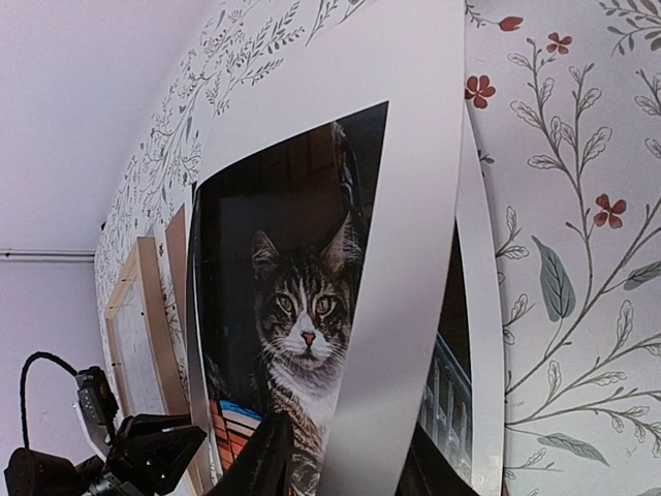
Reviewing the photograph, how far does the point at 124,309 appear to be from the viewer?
1.849ft

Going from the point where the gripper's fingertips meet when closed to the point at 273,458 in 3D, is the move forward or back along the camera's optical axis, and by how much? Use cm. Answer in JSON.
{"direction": "back", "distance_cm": 1.8}

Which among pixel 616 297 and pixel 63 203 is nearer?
pixel 616 297

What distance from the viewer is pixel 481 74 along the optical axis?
0.14 meters

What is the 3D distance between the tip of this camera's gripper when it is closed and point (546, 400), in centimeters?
9.2

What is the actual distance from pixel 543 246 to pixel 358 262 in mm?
96

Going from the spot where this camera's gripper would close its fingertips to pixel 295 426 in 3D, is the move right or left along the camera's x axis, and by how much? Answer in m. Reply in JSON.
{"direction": "left", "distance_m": 0.027}

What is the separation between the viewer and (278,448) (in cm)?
8.0

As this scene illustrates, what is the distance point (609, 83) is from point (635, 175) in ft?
0.13

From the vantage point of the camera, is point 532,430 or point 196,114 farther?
point 196,114

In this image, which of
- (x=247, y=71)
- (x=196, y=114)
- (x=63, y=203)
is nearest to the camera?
(x=247, y=71)

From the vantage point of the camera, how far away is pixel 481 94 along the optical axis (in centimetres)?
14.1

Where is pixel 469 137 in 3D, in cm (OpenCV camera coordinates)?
(6.2, -4.9, 14.6)

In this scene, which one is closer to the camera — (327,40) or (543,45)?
(543,45)

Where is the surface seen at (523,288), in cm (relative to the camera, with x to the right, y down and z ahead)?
(7.8, 1.7, 13.0)

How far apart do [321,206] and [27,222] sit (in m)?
0.85

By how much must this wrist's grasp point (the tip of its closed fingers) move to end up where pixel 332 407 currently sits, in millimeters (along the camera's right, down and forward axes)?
(-2, 46, 106)

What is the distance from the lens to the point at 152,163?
0.45 meters

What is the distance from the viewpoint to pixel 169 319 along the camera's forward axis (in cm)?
38.8

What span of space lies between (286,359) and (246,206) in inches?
4.68

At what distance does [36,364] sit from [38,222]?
37.7 cm

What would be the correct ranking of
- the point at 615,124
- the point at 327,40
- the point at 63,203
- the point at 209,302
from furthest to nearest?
the point at 63,203
the point at 209,302
the point at 327,40
the point at 615,124

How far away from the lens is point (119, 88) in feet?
1.41

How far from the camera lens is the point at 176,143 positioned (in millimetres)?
389

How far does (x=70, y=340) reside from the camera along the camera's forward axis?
0.77 meters

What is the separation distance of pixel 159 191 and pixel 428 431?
1.368 feet

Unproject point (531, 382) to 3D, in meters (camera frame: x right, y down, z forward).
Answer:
(0.083, 0.057, 0.124)
